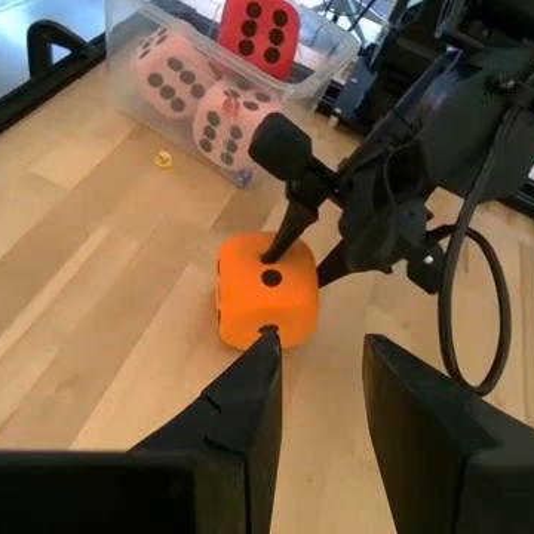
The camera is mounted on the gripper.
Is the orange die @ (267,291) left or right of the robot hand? left
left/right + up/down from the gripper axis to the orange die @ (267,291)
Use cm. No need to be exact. left by 2, down by 9
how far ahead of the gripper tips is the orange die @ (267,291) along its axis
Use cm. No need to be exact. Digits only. 26
